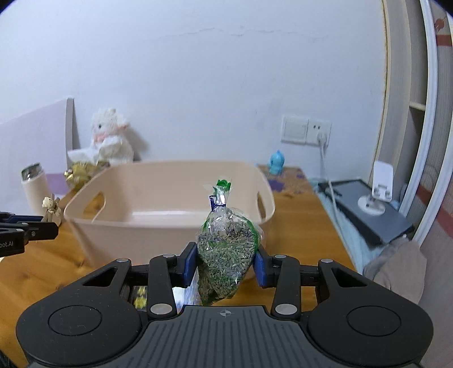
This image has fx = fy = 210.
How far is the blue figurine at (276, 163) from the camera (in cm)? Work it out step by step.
Physical span ≈ 7.5 cm
Opposite edges: (272, 173), (281, 151)
Span in pixels = √((281 − 272)² + (173 − 151)²) = 24 px
Distance = focal length × physical span ÷ span in pixels = 210 × 7.5 ÷ 24 = 65.6 cm
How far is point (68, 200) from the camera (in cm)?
50.3
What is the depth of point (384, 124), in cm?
57.8
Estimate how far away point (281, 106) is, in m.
0.62
